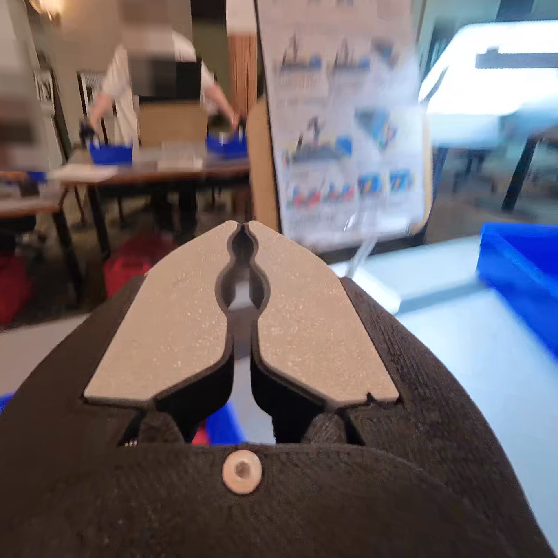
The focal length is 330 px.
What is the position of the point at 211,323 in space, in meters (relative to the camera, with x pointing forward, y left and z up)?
(0.081, 0.018, -0.010)

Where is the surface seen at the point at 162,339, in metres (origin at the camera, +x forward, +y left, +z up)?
(0.075, 0.028, -0.014)

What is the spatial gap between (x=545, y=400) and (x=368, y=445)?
1.818ft

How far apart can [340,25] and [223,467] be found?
0.591 meters

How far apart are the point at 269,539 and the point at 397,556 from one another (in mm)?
16

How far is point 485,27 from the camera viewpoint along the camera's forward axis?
0.511 meters

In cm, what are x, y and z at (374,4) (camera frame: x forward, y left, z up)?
(48.9, -14.3, 42.9)

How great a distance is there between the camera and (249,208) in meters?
2.682

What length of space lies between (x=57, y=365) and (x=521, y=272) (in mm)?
713

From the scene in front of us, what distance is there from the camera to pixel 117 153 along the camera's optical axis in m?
1.546

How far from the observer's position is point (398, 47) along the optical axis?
520mm

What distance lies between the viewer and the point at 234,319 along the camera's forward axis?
0.588 m

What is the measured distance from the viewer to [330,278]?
99mm

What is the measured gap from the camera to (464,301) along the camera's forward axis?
67.9 cm

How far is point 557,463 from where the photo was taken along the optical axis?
1.379ft

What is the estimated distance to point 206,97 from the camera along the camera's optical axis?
2.045 metres
